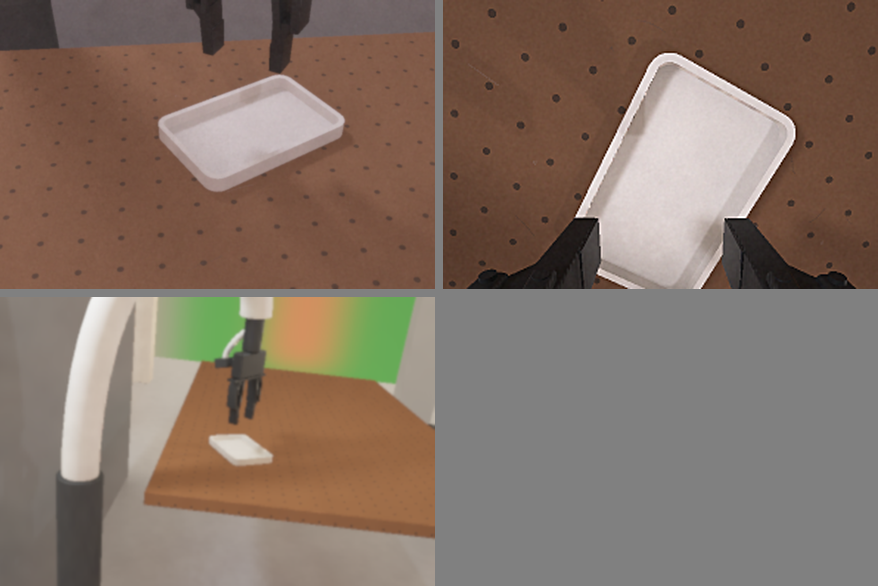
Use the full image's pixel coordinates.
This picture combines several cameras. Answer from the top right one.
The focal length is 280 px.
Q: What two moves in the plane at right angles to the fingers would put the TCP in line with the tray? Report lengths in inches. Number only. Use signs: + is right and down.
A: +0.5, -0.2
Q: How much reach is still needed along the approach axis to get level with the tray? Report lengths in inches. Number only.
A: 3.1
